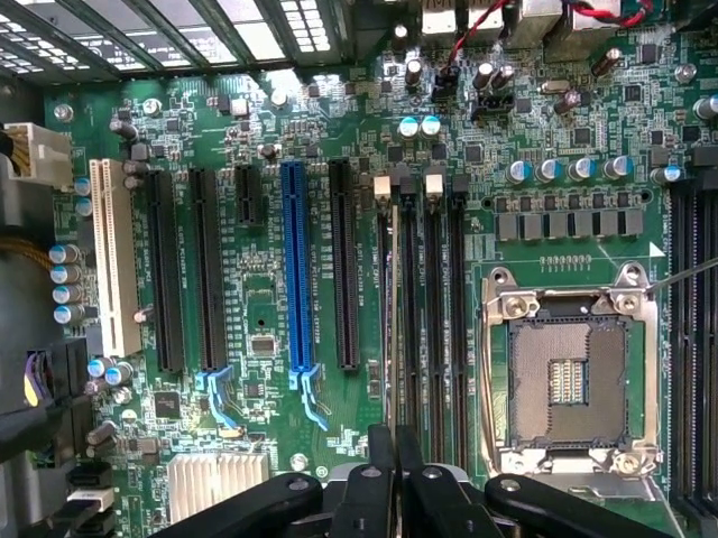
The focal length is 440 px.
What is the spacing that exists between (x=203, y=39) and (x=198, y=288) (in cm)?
10.2

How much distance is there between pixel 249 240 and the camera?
0.658 feet

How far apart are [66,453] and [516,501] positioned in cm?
19.3

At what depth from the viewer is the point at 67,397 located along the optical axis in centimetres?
19.2

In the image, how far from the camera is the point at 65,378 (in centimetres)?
19.3

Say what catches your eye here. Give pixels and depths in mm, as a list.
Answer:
- CPU socket (567, 380): 194 mm

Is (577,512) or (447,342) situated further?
(447,342)

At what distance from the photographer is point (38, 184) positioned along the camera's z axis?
0.20m

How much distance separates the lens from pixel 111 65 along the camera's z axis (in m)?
0.19

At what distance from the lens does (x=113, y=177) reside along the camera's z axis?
0.19 meters

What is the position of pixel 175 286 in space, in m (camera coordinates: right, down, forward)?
(-0.084, 0.006, 0.202)

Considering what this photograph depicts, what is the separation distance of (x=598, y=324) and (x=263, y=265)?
150 mm

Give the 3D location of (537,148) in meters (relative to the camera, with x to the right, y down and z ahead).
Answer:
(0.077, -0.054, 0.189)

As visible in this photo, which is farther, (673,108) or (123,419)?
(123,419)

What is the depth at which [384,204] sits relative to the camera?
18.3 centimetres

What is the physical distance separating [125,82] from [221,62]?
4.9 cm

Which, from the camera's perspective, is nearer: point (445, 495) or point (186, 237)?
point (445, 495)

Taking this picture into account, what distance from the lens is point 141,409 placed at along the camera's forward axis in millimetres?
209
